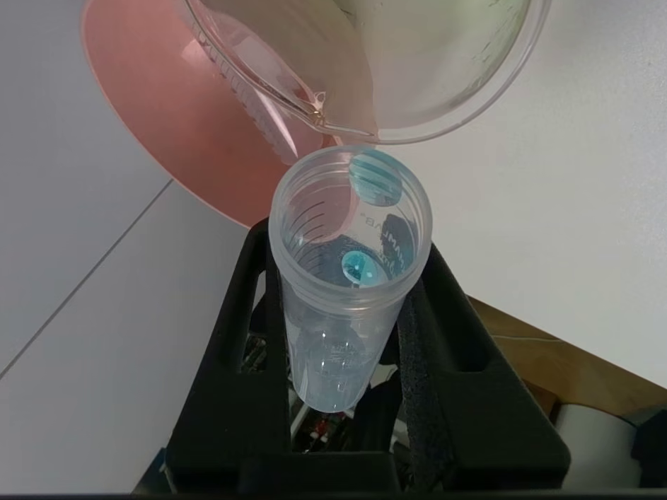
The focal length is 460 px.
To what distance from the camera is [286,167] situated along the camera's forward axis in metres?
0.279

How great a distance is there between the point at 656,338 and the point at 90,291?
41.4cm

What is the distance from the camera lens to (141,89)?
242mm

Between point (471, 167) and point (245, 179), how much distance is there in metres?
0.132

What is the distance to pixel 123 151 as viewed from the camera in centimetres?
34.8

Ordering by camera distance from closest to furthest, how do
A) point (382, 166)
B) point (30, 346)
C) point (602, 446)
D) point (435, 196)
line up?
point (382, 166)
point (435, 196)
point (30, 346)
point (602, 446)

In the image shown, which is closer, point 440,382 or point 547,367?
point 440,382

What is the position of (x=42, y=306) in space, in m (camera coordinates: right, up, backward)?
(-0.225, -0.044, -0.334)

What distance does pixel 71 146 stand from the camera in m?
0.299

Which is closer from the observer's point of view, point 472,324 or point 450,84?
point 472,324

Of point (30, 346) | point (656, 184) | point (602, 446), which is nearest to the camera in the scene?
point (656, 184)

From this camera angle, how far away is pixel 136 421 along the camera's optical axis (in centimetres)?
51.4

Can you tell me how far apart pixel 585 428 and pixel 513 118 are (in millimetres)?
2151

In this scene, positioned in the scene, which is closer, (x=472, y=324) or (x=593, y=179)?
(x=472, y=324)

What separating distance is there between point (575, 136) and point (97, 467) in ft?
1.731

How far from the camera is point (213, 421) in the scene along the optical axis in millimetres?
70

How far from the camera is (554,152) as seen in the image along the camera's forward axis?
0.728ft

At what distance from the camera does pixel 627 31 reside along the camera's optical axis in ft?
0.549

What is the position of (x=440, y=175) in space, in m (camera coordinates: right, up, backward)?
(0.062, 0.044, -0.273)

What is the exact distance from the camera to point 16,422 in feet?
1.162

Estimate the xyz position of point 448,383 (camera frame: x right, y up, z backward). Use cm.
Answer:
(1.9, -2.2, -7.6)

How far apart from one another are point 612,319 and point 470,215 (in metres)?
0.112

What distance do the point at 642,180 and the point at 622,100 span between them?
43mm
